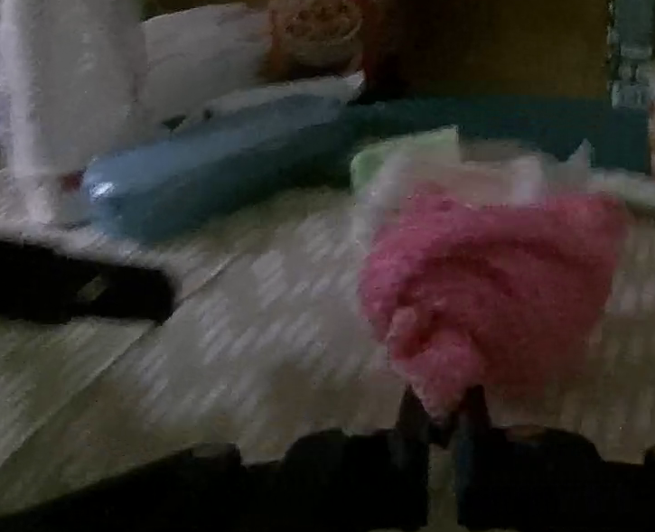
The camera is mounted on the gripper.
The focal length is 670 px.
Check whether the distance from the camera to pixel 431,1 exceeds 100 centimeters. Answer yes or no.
No
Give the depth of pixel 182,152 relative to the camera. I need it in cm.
30.0 centimeters or so.
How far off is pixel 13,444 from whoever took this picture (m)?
About 0.191 meters.
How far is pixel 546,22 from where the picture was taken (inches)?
It's roughly 19.0 inches from the lens.
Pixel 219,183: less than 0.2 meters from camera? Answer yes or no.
No
